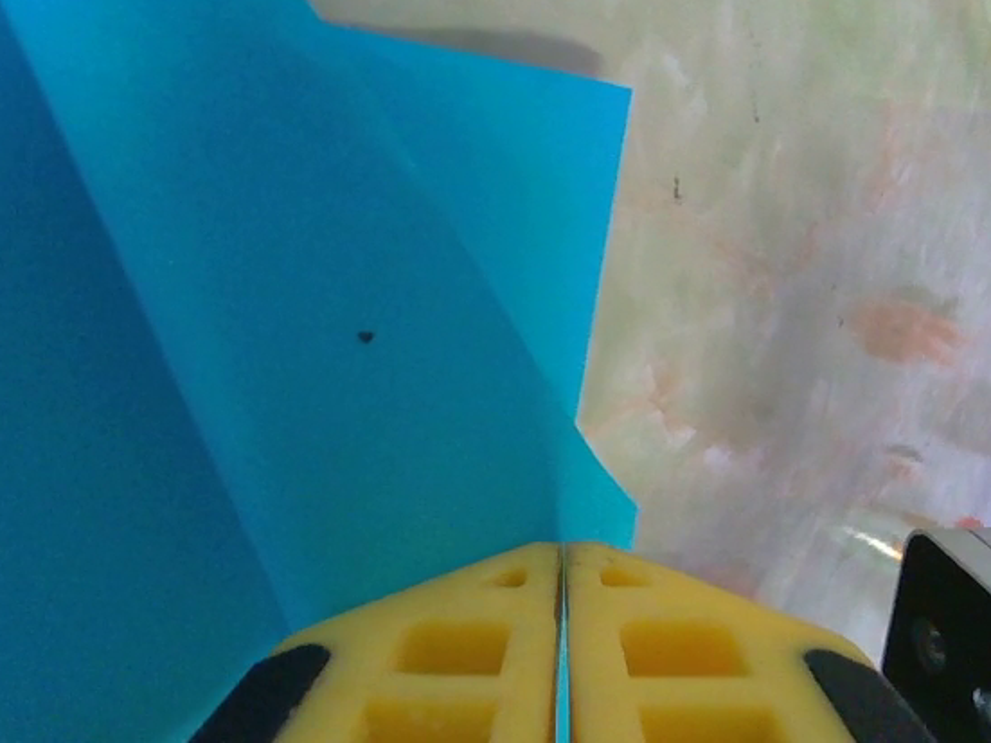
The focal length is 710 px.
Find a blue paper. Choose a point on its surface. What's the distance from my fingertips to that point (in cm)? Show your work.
Where the fingertips would meet: pixel (564, 531), depth ~ 9.5 cm
Blue paper: pixel (373, 364), depth ~ 8.4 cm
Forward = object depth - fingertip depth = 8.4 - 9.5 = -1.1 cm
Right of the fingertips ~ -2.3 cm
Down from the fingertips ~ -2.3 cm
Distance = sqrt(forward**2 + right**2 + down**2) = sqrt((-1.1)**2 + (-2.3)**2 + (-2.3)**2) = 3.4 cm
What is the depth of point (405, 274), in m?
0.084
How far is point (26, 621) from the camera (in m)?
0.065
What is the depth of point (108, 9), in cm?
5.8
